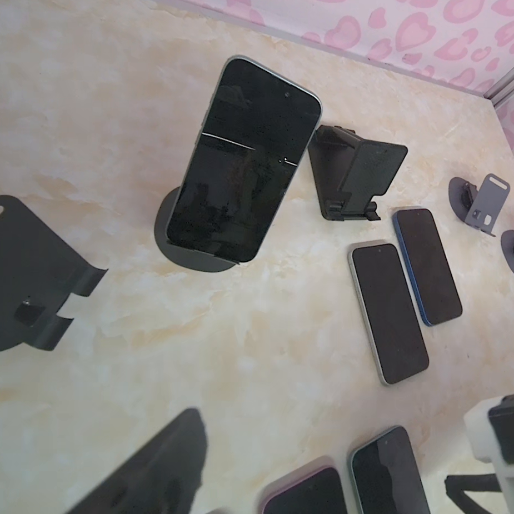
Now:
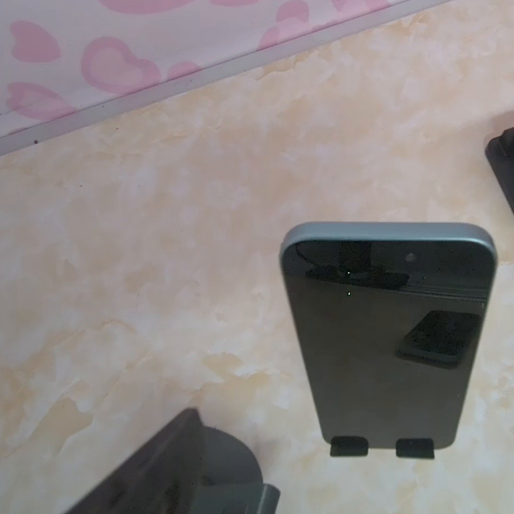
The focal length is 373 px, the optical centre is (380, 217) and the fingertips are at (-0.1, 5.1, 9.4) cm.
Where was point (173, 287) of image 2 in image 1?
[16, 111]
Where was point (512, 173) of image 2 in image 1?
[318, 155]
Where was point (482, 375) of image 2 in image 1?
[271, 255]
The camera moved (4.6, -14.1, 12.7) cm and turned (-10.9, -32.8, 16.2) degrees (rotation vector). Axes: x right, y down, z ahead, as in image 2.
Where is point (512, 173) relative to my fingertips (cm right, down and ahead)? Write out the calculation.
Match in image 1: (318, 155)
Lens distortion: small
With the camera's turn undone = (318, 155) rotated by (10.9, 32.8, -16.2) degrees = (512, 61)
Shift in y = 61 − 173 = -112 px
Pixels from centre = 61 − 217 = -156 px
Depth = (focal length × move down − pixels from centre × move ahead) ÷ shift = (373 × (-14.1) − (-156) × 12.7) ÷ (-112) = (-5259.3 − (-1981.2)) ÷ (-112) = -3278.1 ÷ (-112) = 29.3 cm
Right of the camera ≈ 10.4 cm
Down from the camera ≈ -3.2 cm
From the fingertips = (right, down, depth) − fingertips = (10.4, -3.2, 29.3) − (-0.1, 5.1, 9.4) = (10.5, -8.3, 19.9) cm
Between the fingers? no
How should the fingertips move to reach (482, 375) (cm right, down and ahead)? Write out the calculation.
Match in image 1: (271, 255)
Lens distortion: small
With the camera's turn undone = (271, 255) rotated by (10.9, 32.8, -16.2) degrees = (493, 181)
Shift in y = 181 − 375 = -194 px
Pixels from centre = 181 − 217 = -36 px
Depth = (focal length × move down − pixels from centre × move ahead) ÷ shift = (373 × (-14.1) − (-36) × 12.7) ÷ (-194) = (-5259.3 − (-457.2)) ÷ (-194) = -4802.1 ÷ (-194) = 24.8 cm
Right of the camera ≈ 6.7 cm
Down from the camera ≈ 9.8 cm
From the fingertips = (right, down, depth) − fingertips = (6.7, 9.8, 24.8) − (-0.1, 5.1, 9.4) = (6.8, 4.7, 15.4) cm
Between the fingers? no
